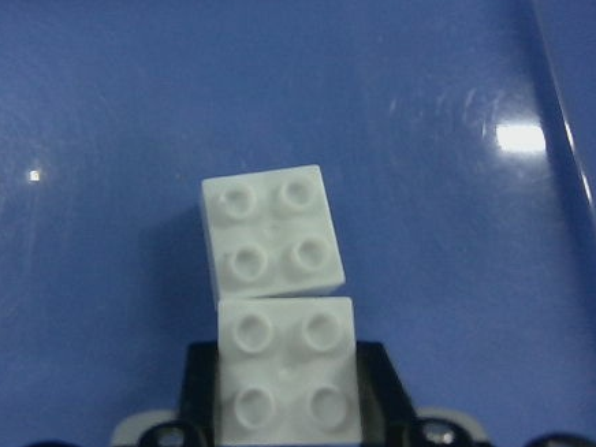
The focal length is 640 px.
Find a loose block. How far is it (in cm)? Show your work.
Position in the image: (271, 231)
Edges: (208, 242), (333, 226)
Apparent size = sqrt((333 - 208)^2 + (242 - 226)^2) = 126 px
True size: about 3.2 cm
Depth = focal length * true size / apparent size = 640 * 3.2 / 126 = 16.3 cm
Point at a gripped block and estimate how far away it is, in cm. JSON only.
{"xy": [287, 372], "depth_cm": 14.3}
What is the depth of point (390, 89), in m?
0.204
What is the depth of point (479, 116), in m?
0.203
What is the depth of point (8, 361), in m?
0.164
